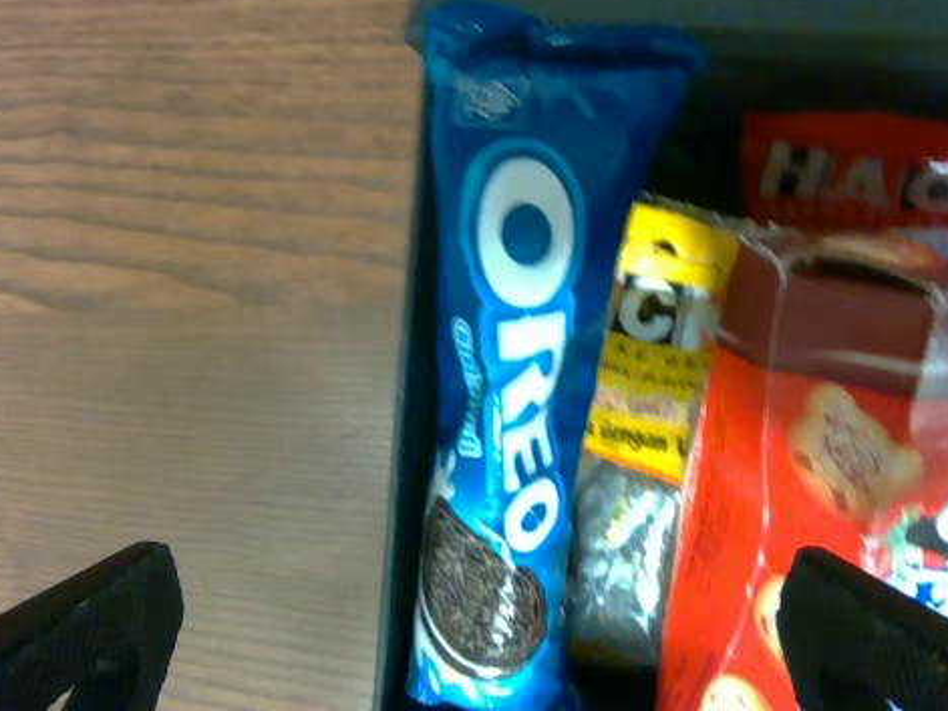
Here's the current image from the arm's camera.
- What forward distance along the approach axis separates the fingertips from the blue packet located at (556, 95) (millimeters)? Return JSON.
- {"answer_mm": 68}
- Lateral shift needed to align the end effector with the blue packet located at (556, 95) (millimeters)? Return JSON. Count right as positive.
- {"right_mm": 17}
